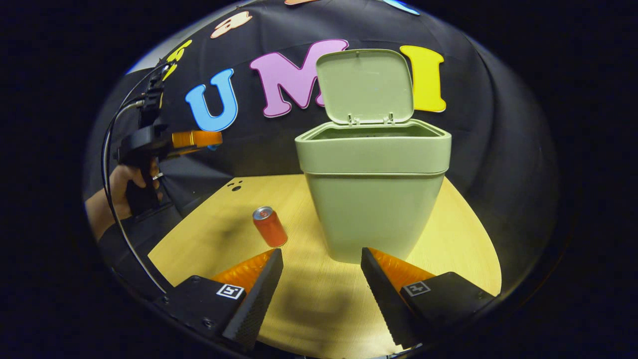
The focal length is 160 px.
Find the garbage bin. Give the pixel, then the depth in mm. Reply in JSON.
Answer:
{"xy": [374, 199], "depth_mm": 184}

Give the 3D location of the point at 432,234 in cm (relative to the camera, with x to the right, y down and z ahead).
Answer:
(27.4, 13.6, 29.8)

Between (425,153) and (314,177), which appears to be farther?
(314,177)

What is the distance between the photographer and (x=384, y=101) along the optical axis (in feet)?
0.851

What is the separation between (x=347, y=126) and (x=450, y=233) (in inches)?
15.08

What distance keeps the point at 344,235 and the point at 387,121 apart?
0.251 metres

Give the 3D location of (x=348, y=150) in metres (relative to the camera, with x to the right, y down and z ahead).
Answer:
(0.029, -0.040, 0.159)

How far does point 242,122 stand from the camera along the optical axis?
55.3 centimetres

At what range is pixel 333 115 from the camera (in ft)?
1.032

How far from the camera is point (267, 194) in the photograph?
652 millimetres

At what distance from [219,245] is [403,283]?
518 millimetres

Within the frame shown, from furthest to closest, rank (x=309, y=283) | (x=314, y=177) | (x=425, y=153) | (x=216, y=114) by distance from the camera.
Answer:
(x=216, y=114) → (x=309, y=283) → (x=314, y=177) → (x=425, y=153)

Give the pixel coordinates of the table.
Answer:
[463,239]

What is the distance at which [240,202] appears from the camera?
63.0cm

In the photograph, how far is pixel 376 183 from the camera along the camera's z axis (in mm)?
171

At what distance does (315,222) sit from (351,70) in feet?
1.467

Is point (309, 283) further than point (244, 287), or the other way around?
point (309, 283)

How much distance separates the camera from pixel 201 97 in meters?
0.444

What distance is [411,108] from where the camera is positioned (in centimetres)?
24.5
